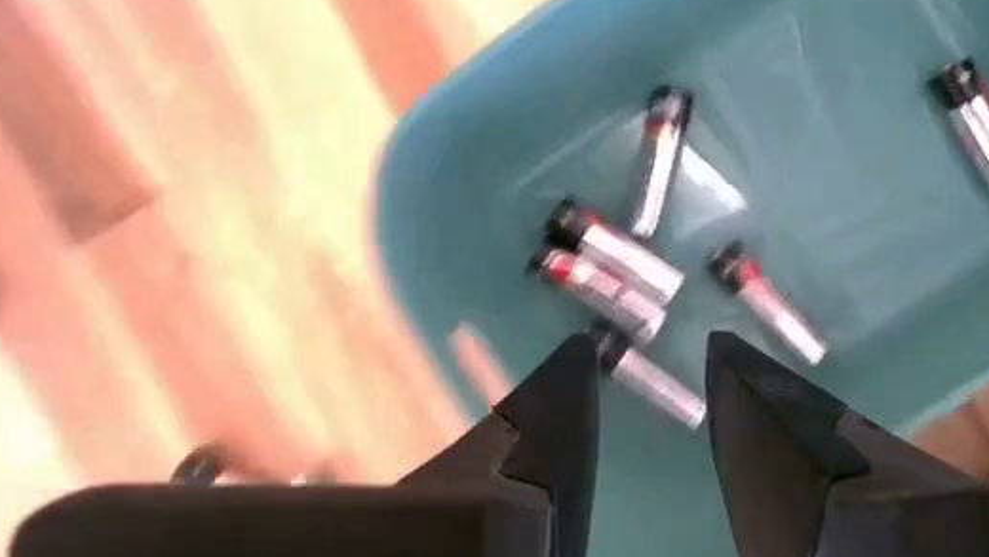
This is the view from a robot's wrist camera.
Distance from the fingertips to the black-and-silver battery at pixel (735,268): 4.2 inches.
Measured against the claw, the black-and-copper battery at pixel (577,274) lies left.
Counting only the direction the gripper points, the black-and-copper battery at pixel (577,274) is ahead of the jaw tips by 3.8 inches.
